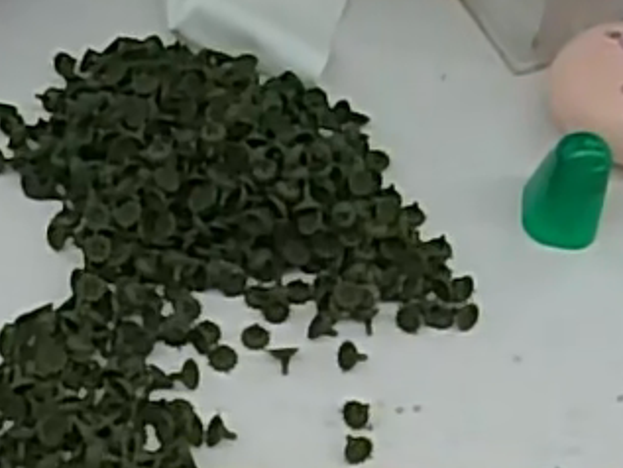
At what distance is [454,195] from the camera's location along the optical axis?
316 millimetres

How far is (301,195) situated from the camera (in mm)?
287

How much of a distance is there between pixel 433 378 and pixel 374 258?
0.035m

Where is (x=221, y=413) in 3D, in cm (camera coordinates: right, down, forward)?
(-2.2, 4.3, 26.8)

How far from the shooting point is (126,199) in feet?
0.947

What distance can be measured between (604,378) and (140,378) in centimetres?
11.6

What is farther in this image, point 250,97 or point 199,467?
point 250,97

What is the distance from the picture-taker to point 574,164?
11.64 inches

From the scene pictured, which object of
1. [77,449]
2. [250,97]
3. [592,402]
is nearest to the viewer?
[77,449]

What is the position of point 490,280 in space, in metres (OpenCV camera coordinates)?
(0.047, 0.012, 0.298)

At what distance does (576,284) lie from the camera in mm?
300

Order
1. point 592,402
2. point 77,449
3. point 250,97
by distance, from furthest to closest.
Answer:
1. point 250,97
2. point 592,402
3. point 77,449

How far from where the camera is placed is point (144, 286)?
0.926ft

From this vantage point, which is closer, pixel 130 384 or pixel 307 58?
pixel 130 384

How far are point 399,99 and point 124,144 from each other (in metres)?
0.086

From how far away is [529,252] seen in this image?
0.306m

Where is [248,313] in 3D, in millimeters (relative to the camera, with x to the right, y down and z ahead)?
(-16, 20, 286)

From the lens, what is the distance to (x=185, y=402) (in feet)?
0.879

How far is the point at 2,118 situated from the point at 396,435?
0.469 ft

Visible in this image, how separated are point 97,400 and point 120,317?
2.4cm

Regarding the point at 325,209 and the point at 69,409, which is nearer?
the point at 69,409

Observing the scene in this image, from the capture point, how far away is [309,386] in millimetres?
276

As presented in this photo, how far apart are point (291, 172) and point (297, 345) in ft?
0.147
